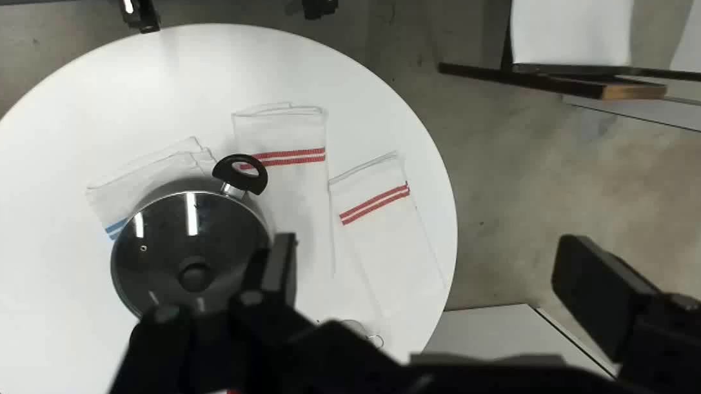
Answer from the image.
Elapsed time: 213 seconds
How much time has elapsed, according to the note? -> 213 seconds
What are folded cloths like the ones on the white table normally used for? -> Drying or wiping dishes
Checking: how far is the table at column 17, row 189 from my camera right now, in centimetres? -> 73.2
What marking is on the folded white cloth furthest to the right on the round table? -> Two red stripes
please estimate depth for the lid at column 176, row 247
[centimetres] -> 72.2
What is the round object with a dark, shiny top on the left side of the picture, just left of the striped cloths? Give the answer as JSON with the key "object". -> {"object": "pot with a lid"}
